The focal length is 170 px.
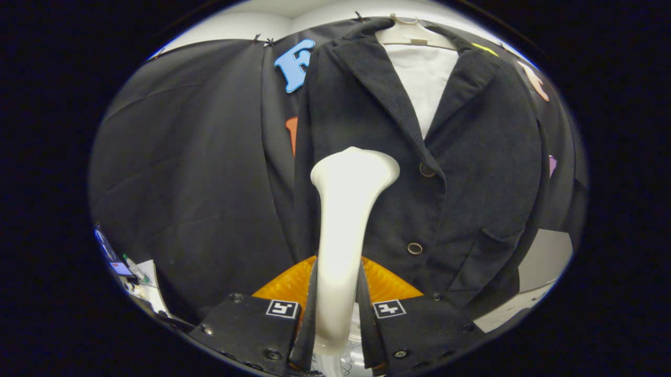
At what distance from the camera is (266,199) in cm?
83.7

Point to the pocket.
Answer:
(485, 256)

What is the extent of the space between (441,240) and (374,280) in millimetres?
145

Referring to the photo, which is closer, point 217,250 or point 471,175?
point 471,175

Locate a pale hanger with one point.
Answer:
(414, 32)

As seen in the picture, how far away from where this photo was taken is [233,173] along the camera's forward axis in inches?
26.41

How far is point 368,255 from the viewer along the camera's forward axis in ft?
0.799

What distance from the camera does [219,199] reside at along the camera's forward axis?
63.8 cm

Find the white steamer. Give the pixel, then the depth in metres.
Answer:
(346, 230), 0.123 metres

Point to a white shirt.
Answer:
[427, 78]

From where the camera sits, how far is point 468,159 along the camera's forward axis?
0.156 meters

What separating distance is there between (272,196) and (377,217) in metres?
0.758

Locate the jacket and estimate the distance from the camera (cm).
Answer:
(461, 173), 16.4 cm

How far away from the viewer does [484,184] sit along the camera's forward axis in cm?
15.1

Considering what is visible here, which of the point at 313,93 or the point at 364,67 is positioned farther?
the point at 313,93

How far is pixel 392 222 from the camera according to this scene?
0.713 ft

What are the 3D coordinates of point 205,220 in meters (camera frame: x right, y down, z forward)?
(-0.636, 0.158, 0.596)

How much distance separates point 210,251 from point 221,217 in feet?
0.774

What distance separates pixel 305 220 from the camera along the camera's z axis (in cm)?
31.5

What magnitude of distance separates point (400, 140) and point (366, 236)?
16.1 cm

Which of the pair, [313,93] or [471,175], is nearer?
[471,175]

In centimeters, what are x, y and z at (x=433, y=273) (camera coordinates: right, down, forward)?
(14.6, 14.8, 20.2)
